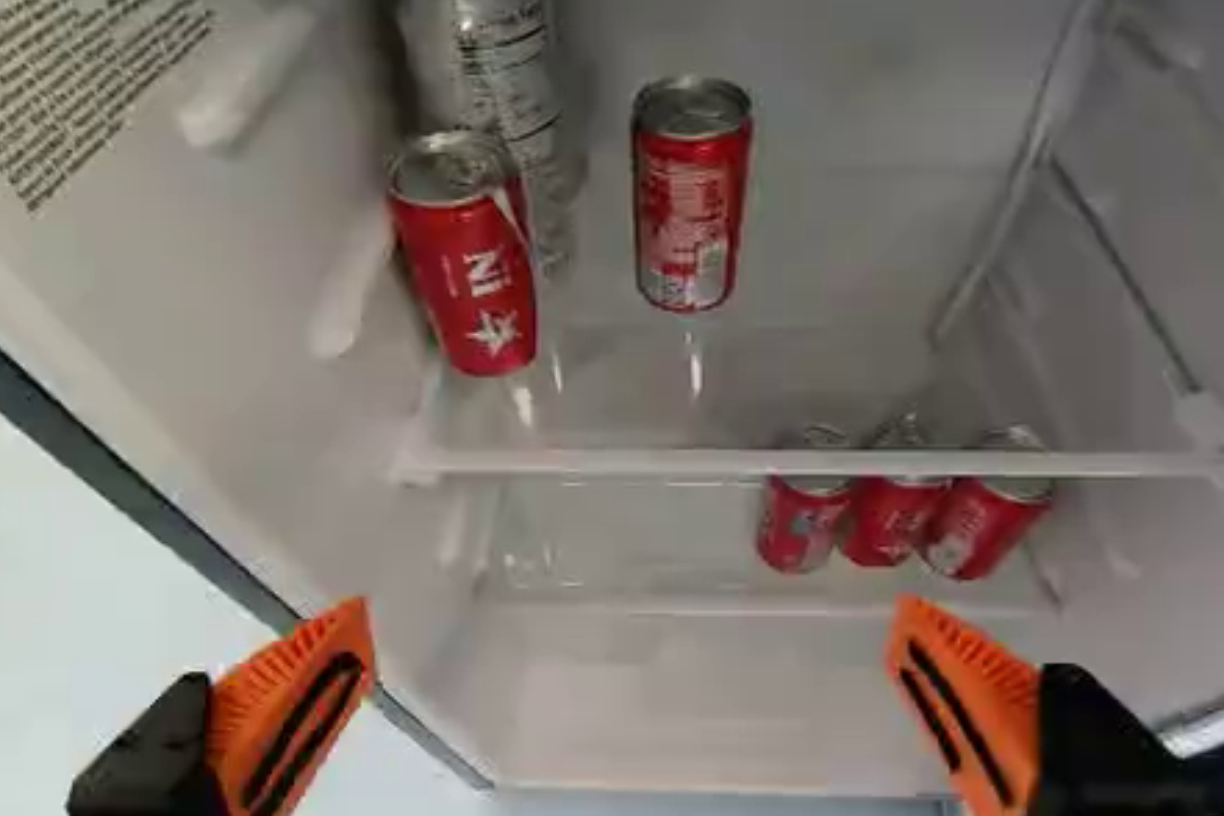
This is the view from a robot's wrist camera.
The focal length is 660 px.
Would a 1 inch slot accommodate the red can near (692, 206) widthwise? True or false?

false

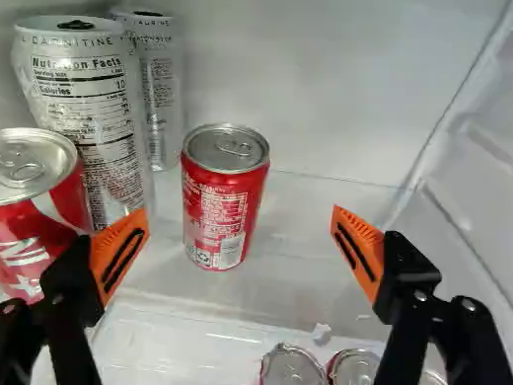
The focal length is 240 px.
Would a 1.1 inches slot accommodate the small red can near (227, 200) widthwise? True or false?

false

